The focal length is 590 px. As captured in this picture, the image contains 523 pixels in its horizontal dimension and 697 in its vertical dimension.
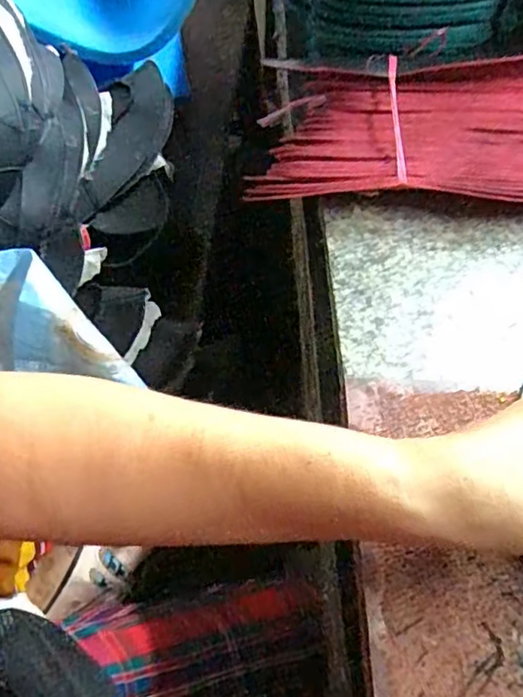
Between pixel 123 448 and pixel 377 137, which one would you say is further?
pixel 377 137

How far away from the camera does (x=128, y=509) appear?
0.265m

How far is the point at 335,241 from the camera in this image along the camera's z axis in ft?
1.427

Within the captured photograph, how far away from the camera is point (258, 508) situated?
256 mm

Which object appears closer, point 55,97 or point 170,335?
point 170,335

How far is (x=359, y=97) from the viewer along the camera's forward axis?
0.432 metres

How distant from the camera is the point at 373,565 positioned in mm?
283

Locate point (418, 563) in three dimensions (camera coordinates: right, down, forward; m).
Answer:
(0.076, 0.104, 0.284)

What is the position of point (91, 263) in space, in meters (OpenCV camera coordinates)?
(-0.165, -0.083, 0.581)

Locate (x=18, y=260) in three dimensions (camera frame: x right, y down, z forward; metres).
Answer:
(-0.213, -0.077, 0.527)

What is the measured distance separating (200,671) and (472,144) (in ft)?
1.464

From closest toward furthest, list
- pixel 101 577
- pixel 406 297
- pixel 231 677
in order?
1. pixel 406 297
2. pixel 231 677
3. pixel 101 577

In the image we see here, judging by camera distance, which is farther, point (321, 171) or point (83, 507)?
point (321, 171)

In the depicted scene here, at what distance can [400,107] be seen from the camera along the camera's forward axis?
0.428m

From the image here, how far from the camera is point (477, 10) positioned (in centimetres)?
46.7

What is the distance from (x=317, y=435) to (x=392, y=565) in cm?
8.5

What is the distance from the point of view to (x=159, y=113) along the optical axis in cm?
76.1

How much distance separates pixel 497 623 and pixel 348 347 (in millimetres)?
177

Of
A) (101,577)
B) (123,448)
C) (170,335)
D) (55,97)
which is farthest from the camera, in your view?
(55,97)

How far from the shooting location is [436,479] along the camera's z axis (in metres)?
0.223

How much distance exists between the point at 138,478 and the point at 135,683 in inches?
10.19

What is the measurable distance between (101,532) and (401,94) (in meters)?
0.356

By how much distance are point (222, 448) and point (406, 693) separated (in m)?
0.133
